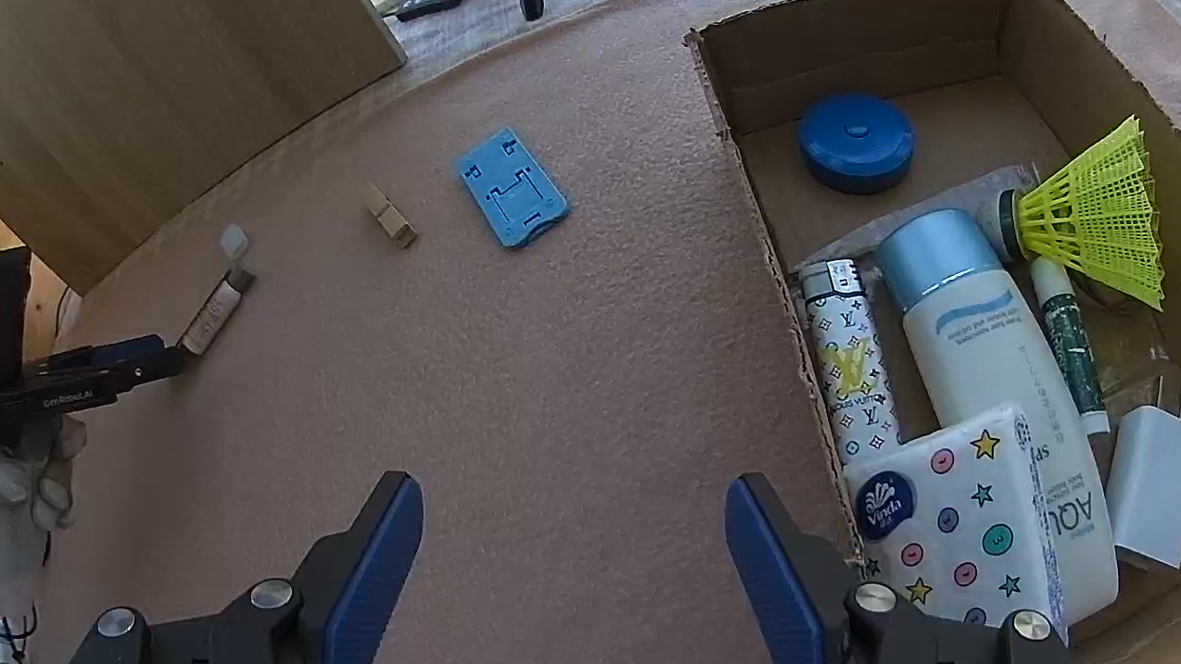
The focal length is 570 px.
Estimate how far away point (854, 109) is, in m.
0.205
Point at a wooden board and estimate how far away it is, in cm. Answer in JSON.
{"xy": [133, 62], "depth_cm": 34.2}
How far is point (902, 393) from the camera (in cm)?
17.0
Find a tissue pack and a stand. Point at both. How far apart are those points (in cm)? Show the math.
Tissue pack: at (958, 525), depth ≈ 10.8 cm
Stand: at (511, 187), depth ≈ 27.9 cm
Gap in the image plane ≈ 17.0 cm
Depth gap = 27.9 - 10.8 = 17.1 cm
Distance = √(gap in the image plane² + depth gap²) = √(17.0² + 17.1²) = 24.1 cm
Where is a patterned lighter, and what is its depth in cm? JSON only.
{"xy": [847, 358], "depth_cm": 17.3}
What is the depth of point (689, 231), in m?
0.235
